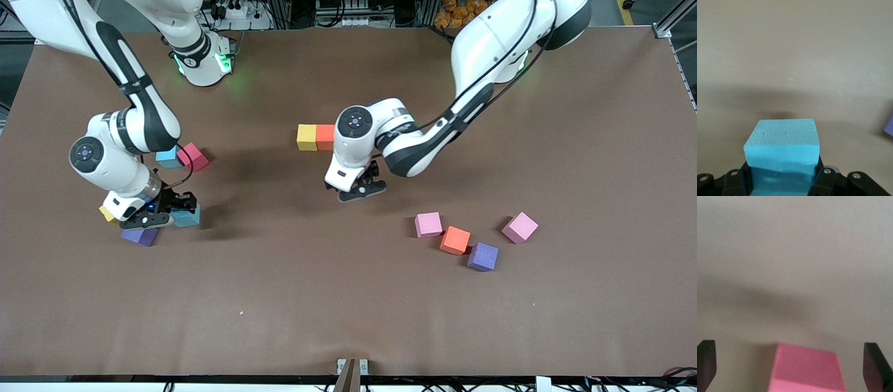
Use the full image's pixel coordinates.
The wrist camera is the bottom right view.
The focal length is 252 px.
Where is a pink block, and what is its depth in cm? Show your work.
Pixel: (804, 378)
Edge pixels: (770, 377), (845, 388)
Apparent size = √((845 - 770)² + (388 - 377)²) = 76 px
Physical size ≈ 6.1 cm
Distance from the camera = focal length · physical size / apparent size = 252 · 6.1 / 76 = 20.2 cm
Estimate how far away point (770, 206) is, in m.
0.228
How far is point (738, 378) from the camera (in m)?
0.256
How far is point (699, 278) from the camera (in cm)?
23.7
